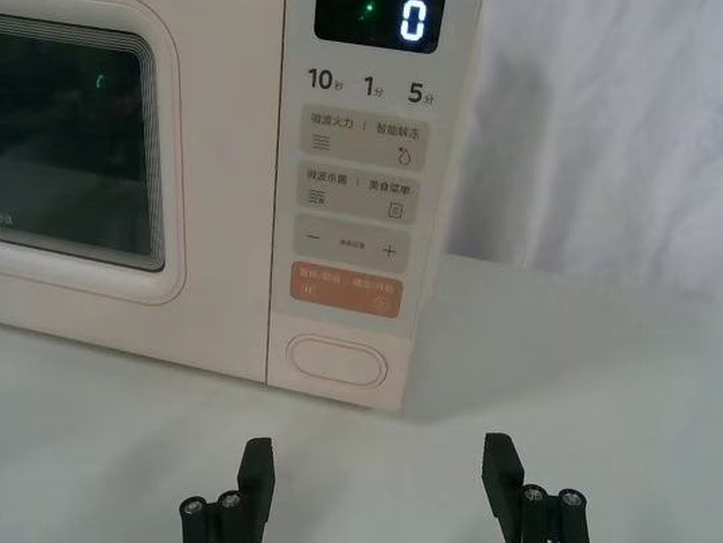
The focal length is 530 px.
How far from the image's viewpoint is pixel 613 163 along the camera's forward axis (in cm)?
56.3

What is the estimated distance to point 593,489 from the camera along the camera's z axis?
297 millimetres

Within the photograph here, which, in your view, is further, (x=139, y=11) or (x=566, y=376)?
(x=566, y=376)

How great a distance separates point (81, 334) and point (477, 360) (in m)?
0.270

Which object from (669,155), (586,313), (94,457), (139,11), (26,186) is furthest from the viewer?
(669,155)

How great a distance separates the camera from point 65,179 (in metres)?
0.288

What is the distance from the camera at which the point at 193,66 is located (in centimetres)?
24.3

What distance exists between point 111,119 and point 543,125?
440mm

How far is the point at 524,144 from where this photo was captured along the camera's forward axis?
571 millimetres

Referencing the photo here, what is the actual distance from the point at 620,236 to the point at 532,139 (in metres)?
0.149

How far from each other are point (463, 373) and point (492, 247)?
0.929ft

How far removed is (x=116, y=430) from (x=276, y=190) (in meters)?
0.161

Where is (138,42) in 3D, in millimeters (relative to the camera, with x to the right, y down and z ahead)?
(-104, -106, 244)

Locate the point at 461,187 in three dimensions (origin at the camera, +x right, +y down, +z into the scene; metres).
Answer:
(0.113, -0.095, 0.607)

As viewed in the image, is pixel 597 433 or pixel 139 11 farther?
pixel 597 433

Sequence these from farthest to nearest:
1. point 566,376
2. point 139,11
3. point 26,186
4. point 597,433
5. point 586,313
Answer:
point 586,313
point 566,376
point 597,433
point 26,186
point 139,11

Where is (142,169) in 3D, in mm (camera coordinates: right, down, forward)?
(-115, -54, 275)

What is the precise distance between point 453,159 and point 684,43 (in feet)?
1.376

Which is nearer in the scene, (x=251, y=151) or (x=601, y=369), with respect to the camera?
(x=251, y=151)

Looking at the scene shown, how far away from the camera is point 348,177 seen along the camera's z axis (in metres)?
0.251

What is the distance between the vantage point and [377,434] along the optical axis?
12.31 inches

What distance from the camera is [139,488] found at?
260 millimetres

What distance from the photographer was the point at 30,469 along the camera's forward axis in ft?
0.855
